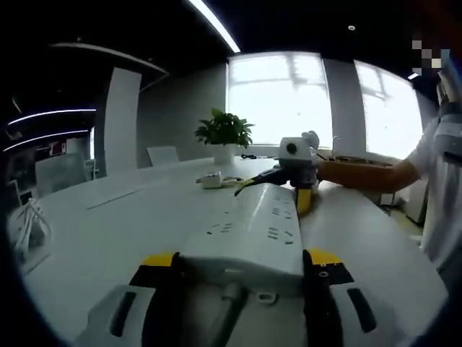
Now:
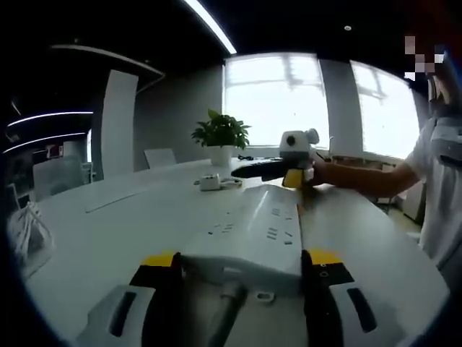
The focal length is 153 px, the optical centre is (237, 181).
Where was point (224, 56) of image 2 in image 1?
[227, 54]
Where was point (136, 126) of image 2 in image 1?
[140, 124]
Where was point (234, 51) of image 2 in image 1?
[237, 50]
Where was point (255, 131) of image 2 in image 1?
[258, 130]
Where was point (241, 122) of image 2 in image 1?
[244, 120]
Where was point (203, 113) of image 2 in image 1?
[207, 111]
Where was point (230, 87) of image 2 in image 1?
[234, 85]
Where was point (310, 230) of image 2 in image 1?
[310, 230]
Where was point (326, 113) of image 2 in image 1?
[330, 113]
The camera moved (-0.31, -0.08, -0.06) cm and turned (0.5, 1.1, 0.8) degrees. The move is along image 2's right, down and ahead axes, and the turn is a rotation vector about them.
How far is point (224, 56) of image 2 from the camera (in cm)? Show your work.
Match in image 1: (227, 54)
Lens distortion: too large to triangulate
Depth ≈ 208.2 cm
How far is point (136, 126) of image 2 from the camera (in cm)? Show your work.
Match in image 1: (140, 124)
Lens distortion: too large to triangulate
Depth ≈ 290.7 cm
